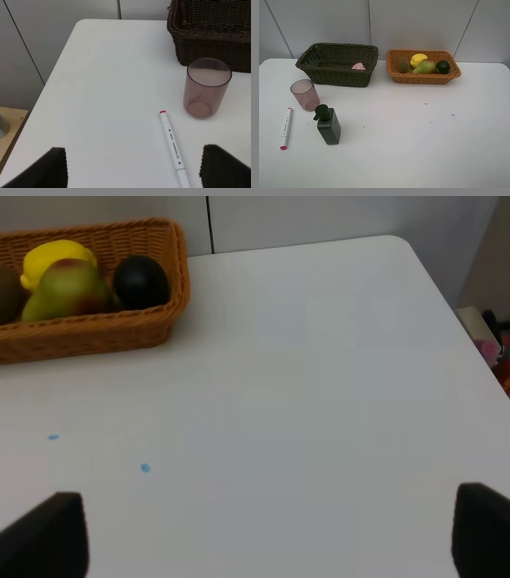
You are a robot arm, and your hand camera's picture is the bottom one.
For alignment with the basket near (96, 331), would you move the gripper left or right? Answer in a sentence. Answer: In this image, the basket near (96, 331) sits on the gripper's left.
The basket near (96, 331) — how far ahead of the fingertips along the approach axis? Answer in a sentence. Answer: Moving straight along its axis, the tool tip reaches the level of the basket near (96, 331) after 39.5 centimeters.
